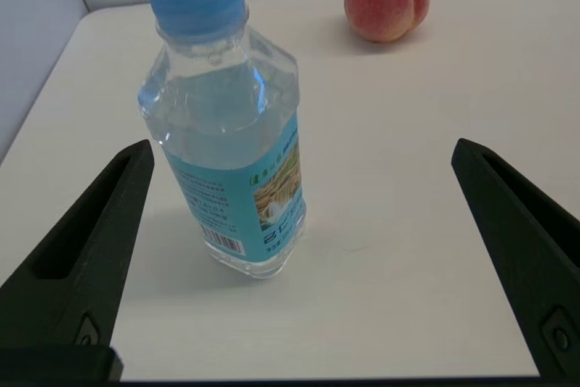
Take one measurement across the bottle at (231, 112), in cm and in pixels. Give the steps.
True size ≈ 6.2 cm
Edges: (144, 117), (296, 109)
Apparent size = sqrt((296 - 144)^2 + (117 - 109)^2) = 152 px
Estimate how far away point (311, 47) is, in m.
0.390
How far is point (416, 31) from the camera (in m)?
0.393
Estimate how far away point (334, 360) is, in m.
0.209
